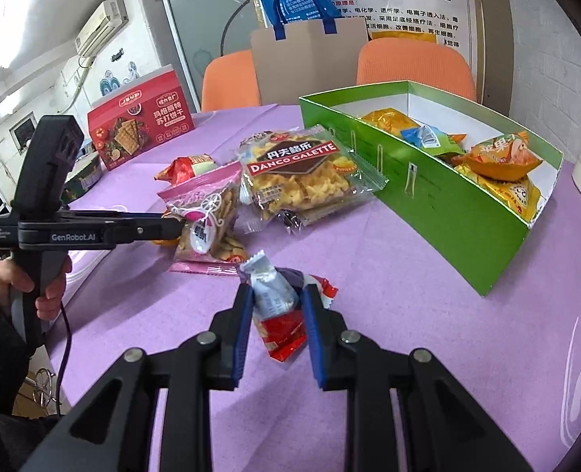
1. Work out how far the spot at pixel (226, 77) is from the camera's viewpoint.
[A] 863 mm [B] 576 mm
[A] 863 mm
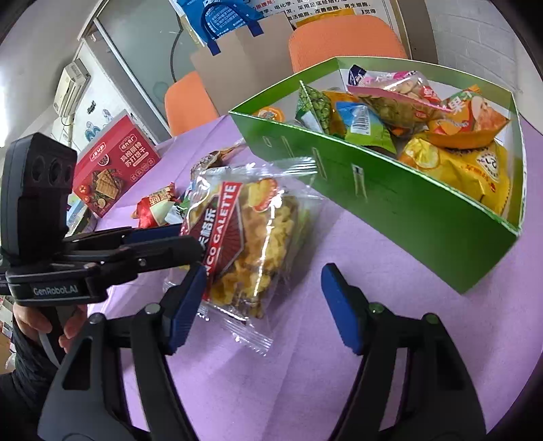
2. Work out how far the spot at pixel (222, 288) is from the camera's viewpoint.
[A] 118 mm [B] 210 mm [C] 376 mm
[A] 118 mm
